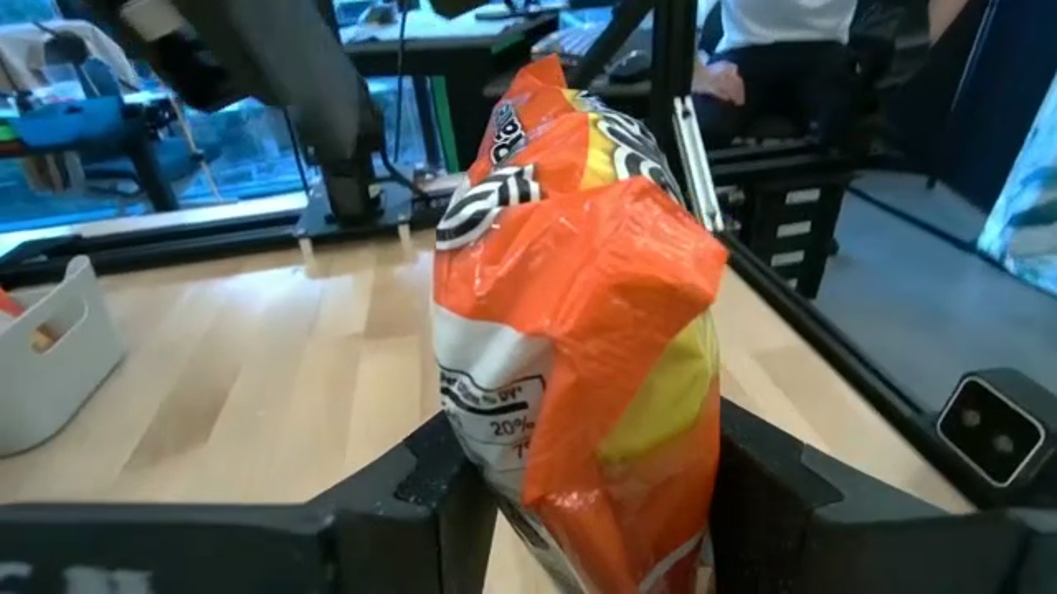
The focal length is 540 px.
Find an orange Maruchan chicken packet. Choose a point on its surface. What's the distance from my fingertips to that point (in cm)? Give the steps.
Where the fingertips would meet: at (582, 395), depth ≈ 11.0 cm
Orange Maruchan chicken packet: at (578, 273), depth ≈ 6.2 cm
Ahead = object depth - fingertip depth = 6.2 - 11.0 = -4.8 cm
Right of the fingertips ≈ -0.5 cm
Down from the fingertips ≈ -2.2 cm
Total distance = √(ahead² + right² + down²) = √((-4.8)² + (-0.5)² + (-2.2)²) = 5.3 cm
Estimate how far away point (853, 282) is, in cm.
198.5
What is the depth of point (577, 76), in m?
0.57
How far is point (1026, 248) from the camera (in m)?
1.93
